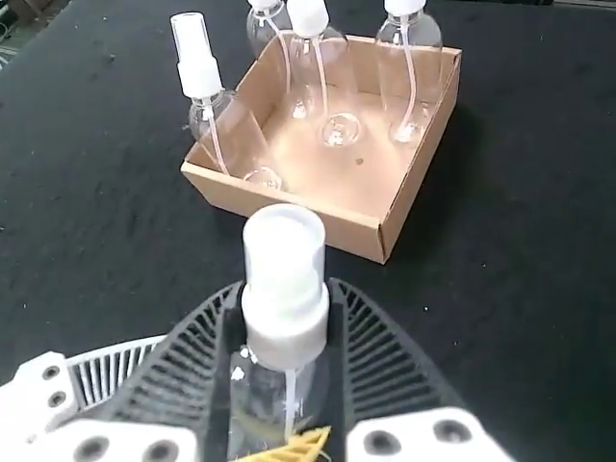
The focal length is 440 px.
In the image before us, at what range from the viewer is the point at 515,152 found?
1.002 ft

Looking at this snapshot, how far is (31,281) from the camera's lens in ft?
1.152

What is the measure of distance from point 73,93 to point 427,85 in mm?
363

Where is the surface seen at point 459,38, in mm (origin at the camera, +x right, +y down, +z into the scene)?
(130, -155, 363)

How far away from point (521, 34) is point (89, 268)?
389mm

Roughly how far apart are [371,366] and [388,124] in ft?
0.872

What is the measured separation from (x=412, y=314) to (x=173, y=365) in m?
0.204

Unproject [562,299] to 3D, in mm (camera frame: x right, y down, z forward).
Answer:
(151, 43, 255)

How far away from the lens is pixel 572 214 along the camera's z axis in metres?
0.277

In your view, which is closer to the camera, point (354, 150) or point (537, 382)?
point (537, 382)

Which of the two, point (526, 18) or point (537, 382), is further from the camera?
point (526, 18)

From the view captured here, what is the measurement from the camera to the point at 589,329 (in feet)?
0.804

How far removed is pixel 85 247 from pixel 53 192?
0.077m

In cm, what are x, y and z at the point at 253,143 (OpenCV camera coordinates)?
(-3.2, -5.4, 29.0)

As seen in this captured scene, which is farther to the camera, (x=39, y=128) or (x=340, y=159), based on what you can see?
(x=39, y=128)

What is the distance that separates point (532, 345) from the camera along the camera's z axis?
24.8cm

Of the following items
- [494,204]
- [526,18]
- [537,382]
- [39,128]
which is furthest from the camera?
[39,128]

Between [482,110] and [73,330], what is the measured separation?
343 mm

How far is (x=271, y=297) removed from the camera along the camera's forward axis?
0.111 metres

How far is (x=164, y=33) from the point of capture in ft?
1.516

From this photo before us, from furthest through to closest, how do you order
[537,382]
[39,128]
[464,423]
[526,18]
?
[39,128]
[526,18]
[537,382]
[464,423]

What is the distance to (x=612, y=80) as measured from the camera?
313 millimetres

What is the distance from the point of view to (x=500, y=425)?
0.767ft
